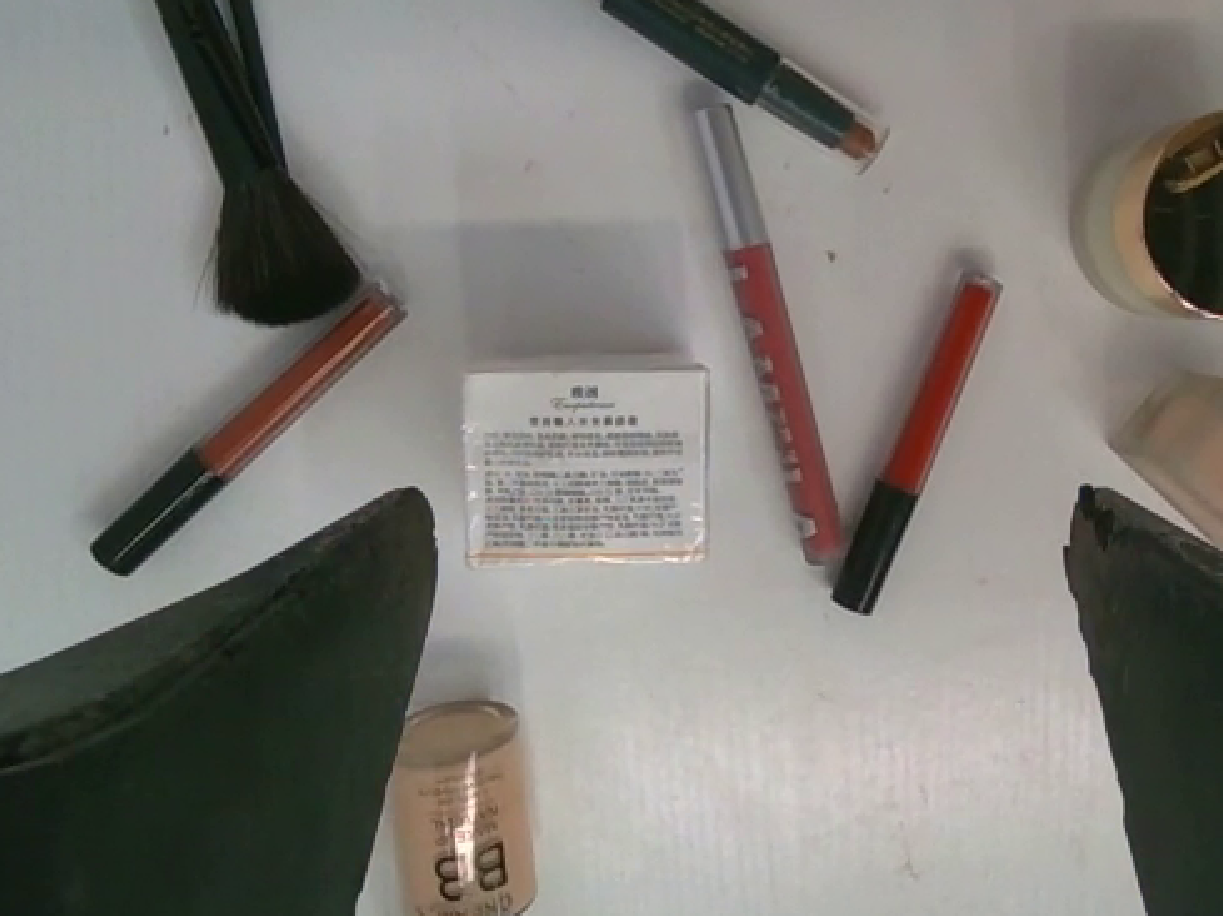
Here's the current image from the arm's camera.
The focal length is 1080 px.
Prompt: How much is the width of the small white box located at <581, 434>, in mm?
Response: 57 millimetres

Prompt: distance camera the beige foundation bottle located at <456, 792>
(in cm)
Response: 27.9 centimetres

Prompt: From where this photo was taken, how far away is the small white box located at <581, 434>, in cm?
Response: 25.3 centimetres

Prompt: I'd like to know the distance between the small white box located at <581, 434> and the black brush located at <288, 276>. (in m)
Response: 0.095 metres

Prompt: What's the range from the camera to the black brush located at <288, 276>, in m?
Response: 0.280 metres

